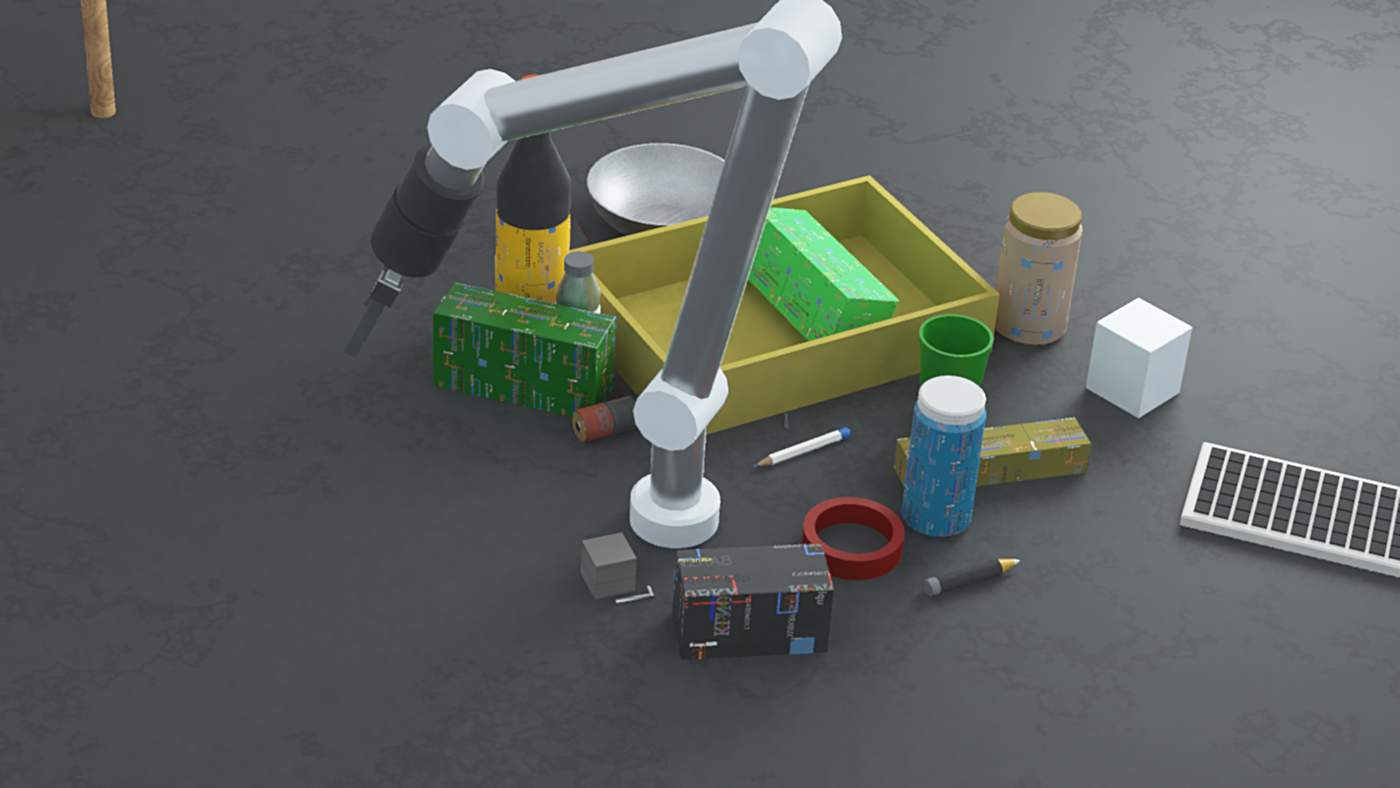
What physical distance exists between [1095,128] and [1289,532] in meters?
0.798

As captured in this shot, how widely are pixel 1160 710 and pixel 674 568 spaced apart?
0.472 meters

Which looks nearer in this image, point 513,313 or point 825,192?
point 513,313

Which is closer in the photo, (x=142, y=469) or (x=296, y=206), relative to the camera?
(x=142, y=469)

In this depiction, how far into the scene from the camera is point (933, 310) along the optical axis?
2.756 meters

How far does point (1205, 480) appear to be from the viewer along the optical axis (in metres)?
2.640

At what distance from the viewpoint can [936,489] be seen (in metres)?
2.531

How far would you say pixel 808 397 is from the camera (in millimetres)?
2731

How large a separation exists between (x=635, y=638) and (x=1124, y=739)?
1.476ft

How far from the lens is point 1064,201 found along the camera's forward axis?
2.802 meters

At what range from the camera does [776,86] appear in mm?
2210

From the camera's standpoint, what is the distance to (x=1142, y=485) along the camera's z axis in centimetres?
265.6

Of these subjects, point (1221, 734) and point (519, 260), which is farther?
point (519, 260)

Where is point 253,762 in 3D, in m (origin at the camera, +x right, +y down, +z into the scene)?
(-0.383, 0.316, 2.274)

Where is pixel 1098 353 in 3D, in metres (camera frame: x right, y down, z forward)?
(0.414, -0.042, 2.754)

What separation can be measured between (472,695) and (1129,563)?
656mm

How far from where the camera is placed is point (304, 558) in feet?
8.192

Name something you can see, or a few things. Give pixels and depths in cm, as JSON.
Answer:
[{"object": "cube", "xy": [608, 565], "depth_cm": 245.3}]
